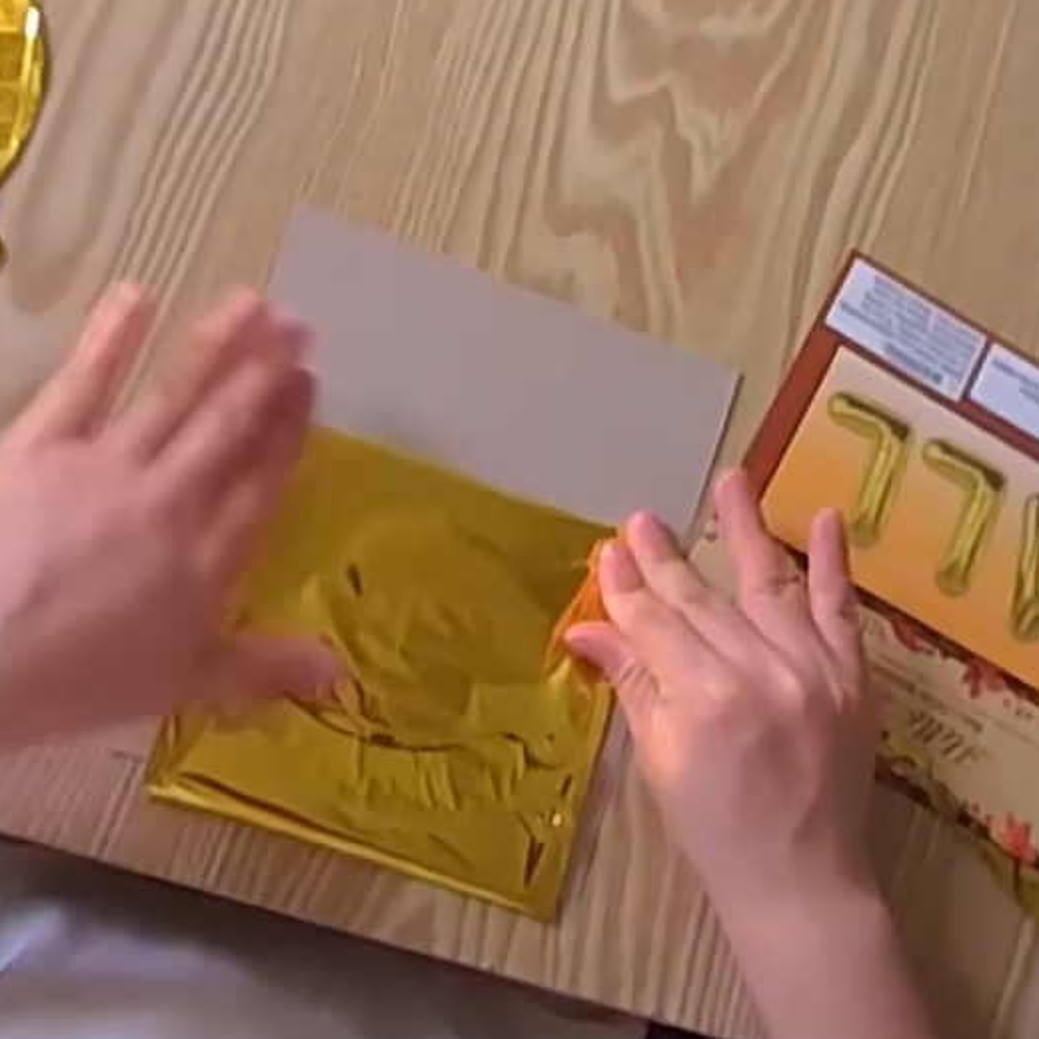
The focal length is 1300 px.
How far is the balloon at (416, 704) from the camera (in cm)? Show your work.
Opposite edges: (159, 732), (570, 864)
True size ≈ 14.4 cm
Apparent size = √((570 - 159)² + (864 - 732)²) = 432 px
Depth = focal length × true size / apparent size = 1300 × 14.4 / 432 = 43.3 cm
